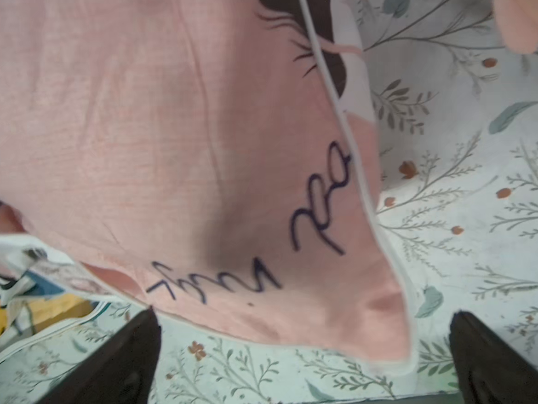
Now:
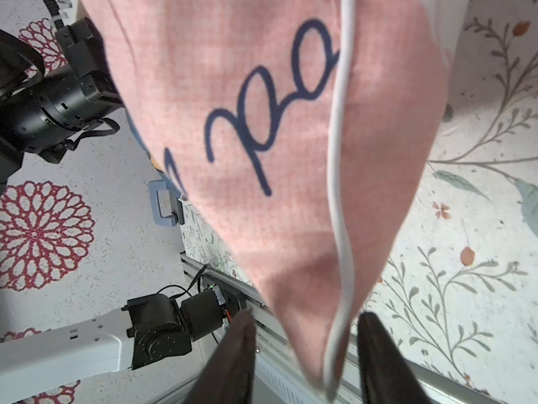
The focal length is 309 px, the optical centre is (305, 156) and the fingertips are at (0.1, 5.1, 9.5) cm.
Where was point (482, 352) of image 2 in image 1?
[275, 376]
